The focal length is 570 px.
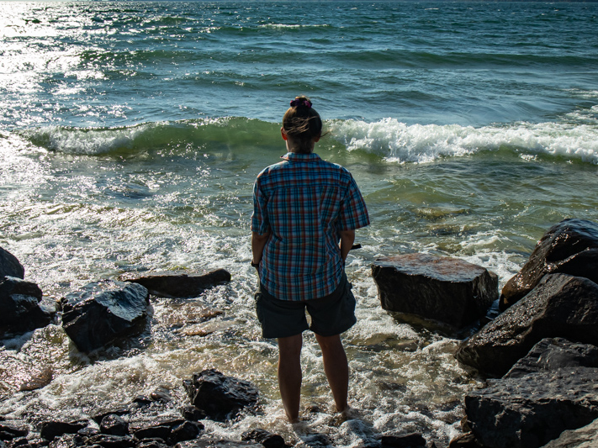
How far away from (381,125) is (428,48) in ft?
51.3

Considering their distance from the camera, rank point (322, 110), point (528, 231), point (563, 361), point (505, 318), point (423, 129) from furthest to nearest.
point (322, 110), point (423, 129), point (528, 231), point (505, 318), point (563, 361)

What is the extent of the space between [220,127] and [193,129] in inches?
24.0

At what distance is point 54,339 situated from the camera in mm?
4696

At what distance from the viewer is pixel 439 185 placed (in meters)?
9.50

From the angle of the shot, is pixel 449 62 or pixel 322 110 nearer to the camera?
pixel 322 110

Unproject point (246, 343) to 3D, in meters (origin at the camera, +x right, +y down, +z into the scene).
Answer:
(-0.43, 0.97, 4.69)

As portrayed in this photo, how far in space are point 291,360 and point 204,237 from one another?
12.7 ft

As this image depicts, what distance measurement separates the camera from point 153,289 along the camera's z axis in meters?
5.59

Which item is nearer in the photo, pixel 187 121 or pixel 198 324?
pixel 198 324

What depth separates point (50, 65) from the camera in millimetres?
21618

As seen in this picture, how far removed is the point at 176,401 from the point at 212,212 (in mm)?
4517

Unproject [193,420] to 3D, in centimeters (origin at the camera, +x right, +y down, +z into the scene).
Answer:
(-66, 124, 364)

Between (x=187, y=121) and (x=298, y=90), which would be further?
(x=298, y=90)

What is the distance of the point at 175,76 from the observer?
19501 mm

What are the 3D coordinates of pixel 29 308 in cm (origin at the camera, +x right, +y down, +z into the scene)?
(-226, 72, 492)

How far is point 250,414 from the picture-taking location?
12.1 feet

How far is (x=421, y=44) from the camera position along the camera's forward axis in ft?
91.3

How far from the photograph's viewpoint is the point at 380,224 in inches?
303

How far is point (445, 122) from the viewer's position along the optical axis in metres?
14.1

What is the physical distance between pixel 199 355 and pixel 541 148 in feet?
32.0

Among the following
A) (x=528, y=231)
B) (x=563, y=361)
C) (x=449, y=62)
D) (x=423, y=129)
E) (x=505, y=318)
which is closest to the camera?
(x=563, y=361)

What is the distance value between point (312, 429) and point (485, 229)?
4597 mm
